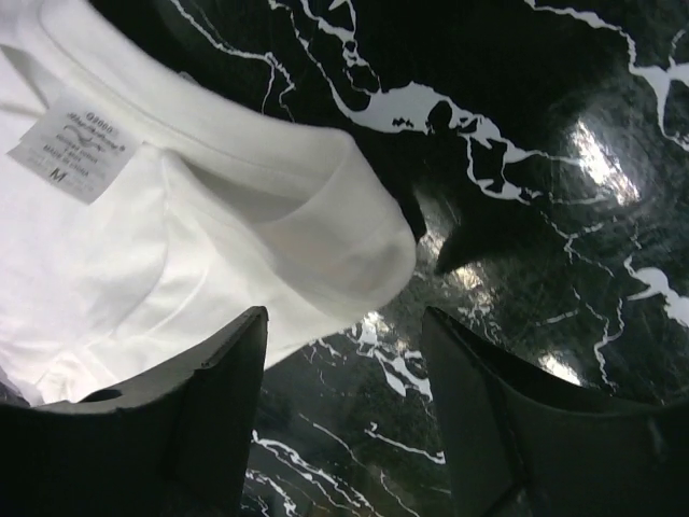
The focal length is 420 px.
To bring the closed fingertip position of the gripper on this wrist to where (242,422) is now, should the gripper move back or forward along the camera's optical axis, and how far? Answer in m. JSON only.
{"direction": "back", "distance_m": 0.034}

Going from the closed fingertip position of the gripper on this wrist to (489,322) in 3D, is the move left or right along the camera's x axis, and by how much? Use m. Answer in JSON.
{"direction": "right", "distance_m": 0.057}

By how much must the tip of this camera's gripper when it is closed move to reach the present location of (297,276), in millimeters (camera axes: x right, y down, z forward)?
(-16, -15, 0)

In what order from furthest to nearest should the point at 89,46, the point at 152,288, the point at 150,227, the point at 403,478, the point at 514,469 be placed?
the point at 403,478 → the point at 152,288 → the point at 150,227 → the point at 89,46 → the point at 514,469

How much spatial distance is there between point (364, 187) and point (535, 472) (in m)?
0.096

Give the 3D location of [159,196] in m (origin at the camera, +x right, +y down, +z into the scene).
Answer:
(-0.076, -0.027, 0.169)

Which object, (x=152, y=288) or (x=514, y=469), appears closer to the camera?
(x=514, y=469)

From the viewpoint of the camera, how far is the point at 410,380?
0.197 metres

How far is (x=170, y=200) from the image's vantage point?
0.165 metres

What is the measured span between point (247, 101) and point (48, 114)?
66 mm

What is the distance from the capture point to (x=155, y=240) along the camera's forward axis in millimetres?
193

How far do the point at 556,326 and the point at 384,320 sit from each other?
6.7 centimetres

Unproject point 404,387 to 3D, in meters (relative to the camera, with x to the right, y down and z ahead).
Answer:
(0.026, 0.059, 0.200)

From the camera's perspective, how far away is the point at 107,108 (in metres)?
0.144

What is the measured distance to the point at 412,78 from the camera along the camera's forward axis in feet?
0.407

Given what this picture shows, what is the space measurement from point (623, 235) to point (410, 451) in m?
0.157

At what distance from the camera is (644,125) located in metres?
0.113

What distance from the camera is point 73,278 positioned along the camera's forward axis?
227mm

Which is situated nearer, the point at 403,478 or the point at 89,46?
the point at 89,46

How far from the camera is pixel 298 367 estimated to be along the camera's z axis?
21.7cm

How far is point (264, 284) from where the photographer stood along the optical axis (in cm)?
16.3

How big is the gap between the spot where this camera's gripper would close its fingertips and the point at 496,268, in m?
0.057

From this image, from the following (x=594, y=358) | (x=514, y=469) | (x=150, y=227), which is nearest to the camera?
(x=514, y=469)

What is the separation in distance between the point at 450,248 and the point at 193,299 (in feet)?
0.407

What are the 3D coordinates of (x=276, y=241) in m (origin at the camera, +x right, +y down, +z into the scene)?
(-0.026, -0.008, 0.151)

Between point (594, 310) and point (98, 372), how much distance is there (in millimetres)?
286

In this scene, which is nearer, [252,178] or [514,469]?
[514,469]
